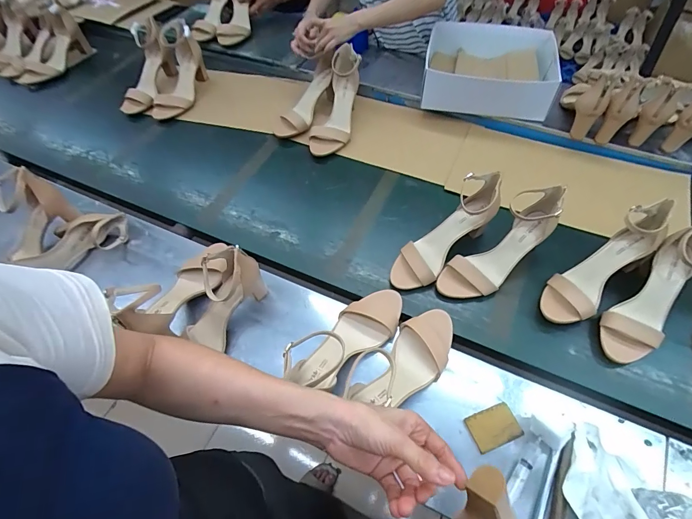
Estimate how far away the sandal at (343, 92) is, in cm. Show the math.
Opposite edges: (352, 46), (317, 157)
True size ≈ 29.7 cm
Size in the image = √((352 - 317)² + (157 - 46)²) = 116 px
Focal length ≈ 360 px
Distance from the camera = focal length · true size / size in the image = 360 · 29.7 / 116 = 92.2 cm
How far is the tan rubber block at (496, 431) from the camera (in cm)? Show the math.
Opposite edges: (471, 438), (515, 416)
True size ≈ 7.3 cm
Size in the image = √((515 - 471)² + (438 - 416)²) = 49 px
Distance from the camera = focal length · true size / size in the image = 360 · 7.3 / 49 = 53.6 cm
